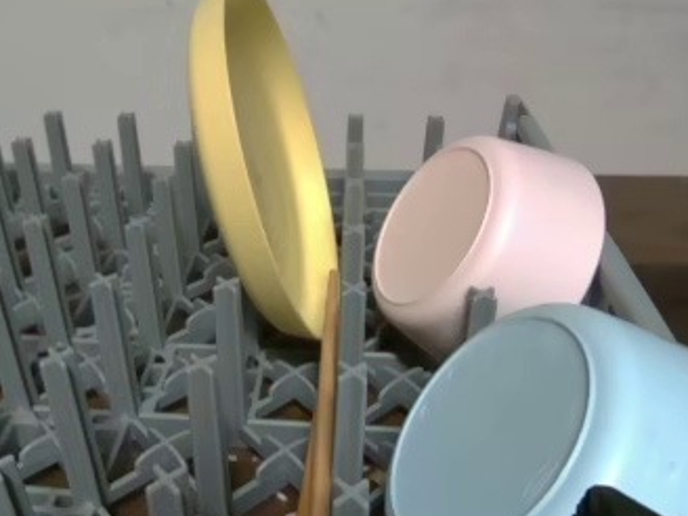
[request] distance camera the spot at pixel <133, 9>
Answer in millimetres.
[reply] 551
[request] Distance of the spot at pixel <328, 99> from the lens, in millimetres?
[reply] 593
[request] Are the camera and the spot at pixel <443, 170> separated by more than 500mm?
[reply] no
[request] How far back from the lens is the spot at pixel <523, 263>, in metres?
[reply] 0.288
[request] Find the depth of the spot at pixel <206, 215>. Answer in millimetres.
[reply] 476
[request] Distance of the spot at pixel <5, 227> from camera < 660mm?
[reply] yes
